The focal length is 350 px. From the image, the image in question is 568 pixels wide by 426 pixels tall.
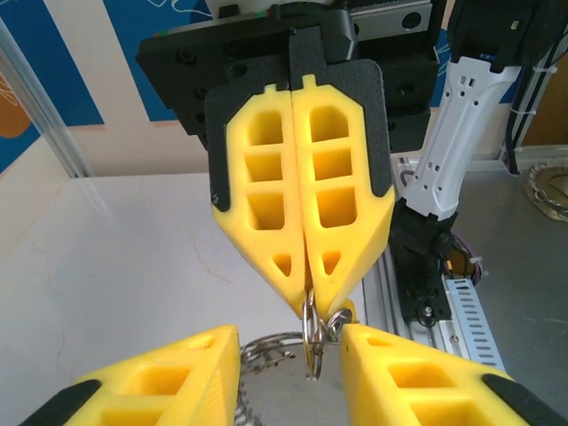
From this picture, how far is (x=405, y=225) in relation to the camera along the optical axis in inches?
19.28

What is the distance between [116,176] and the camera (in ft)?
2.960

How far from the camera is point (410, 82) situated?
0.421ft

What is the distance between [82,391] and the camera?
62 millimetres

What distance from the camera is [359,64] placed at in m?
0.098

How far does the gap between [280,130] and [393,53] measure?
5.5 centimetres

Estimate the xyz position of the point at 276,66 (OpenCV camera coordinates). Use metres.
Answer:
(-0.002, -0.045, 0.107)

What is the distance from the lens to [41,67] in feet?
2.389

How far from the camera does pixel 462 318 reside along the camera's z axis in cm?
51.4

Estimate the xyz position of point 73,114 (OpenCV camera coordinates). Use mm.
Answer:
(-488, -225, 799)

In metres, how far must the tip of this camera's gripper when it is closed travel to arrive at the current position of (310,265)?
0.021

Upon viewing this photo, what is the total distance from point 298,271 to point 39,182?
90.2cm

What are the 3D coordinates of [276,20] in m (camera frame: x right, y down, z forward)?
(-0.003, -0.061, 0.110)

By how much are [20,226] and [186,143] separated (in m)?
0.395

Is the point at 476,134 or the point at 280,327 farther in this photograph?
the point at 280,327

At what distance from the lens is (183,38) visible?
0.367 feet

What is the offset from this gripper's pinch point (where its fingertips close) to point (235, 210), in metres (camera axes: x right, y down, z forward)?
(-0.015, -0.035, 0.004)

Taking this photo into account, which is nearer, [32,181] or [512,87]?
[512,87]

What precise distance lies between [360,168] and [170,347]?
0.210ft

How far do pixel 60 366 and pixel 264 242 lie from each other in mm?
586

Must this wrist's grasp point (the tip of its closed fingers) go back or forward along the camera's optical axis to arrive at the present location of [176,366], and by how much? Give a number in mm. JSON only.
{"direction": "back", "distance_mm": 22}

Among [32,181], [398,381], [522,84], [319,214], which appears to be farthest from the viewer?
[32,181]

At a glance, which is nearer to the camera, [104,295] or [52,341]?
[52,341]

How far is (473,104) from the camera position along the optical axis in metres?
0.385

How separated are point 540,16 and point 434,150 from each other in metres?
0.163

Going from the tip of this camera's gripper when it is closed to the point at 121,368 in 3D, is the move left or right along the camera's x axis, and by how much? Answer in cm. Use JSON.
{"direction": "left", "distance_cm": 3.4}

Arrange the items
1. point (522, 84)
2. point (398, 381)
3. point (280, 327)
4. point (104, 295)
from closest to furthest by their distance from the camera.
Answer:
point (398, 381)
point (280, 327)
point (104, 295)
point (522, 84)
